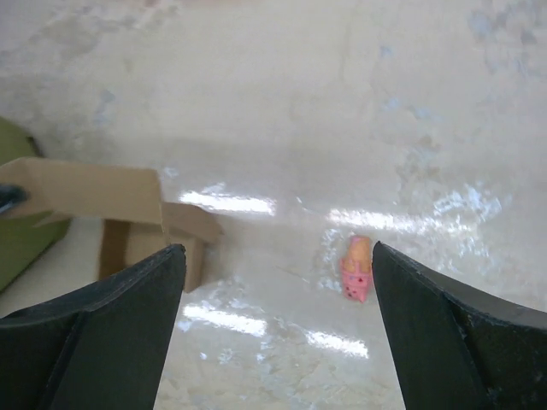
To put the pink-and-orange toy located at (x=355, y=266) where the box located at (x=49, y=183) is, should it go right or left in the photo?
Left.

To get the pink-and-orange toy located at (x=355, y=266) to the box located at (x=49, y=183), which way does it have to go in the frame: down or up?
Up.

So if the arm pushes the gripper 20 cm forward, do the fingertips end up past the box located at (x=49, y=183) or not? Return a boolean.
True

